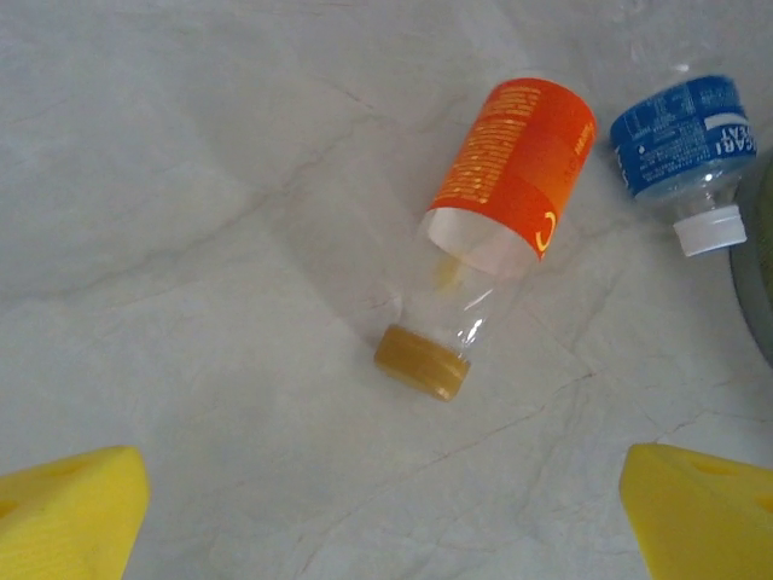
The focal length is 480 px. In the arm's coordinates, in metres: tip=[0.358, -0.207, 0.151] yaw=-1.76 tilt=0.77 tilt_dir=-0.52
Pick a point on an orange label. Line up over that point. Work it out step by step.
Orange label: at (524, 151)
Where the gripper would land: (295, 442)
Offset right in the image: about 0.085 m
Offset up in the image: about 0.121 m
Image right, in the arm's axes = (cos(yaw), sin(yaw)) = (cos(-1.76), sin(-1.76)) = (-0.188, -0.982)
Image up, in the arm's axes = (-sin(yaw), cos(yaw)) = (0.982, -0.188)
Move = offset right * image right + offset up * image up = 0.085 * (-0.188, -0.982) + 0.121 * (0.982, -0.188) = (0.103, -0.106) m
Goal = tip + move = (0.358, -0.207) + (0.103, -0.106) = (0.461, -0.313) m
Length of the move = sqrt(0.103^2 + (-0.106)^2) = 0.148 m
Lined up before the move (within 0.02 m)? 0.148 >= 0.02, so no
